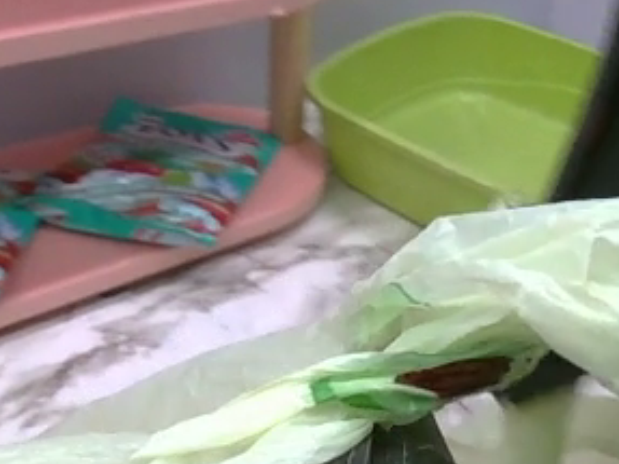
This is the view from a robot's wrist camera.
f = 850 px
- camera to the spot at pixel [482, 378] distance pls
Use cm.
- 11.8 cm
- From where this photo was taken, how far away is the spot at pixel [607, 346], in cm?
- 10.4 cm
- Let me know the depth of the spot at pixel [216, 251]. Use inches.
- 25.2 in
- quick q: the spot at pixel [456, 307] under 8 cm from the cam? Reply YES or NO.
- NO
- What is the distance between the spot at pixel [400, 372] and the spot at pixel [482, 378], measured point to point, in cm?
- 1.2 cm
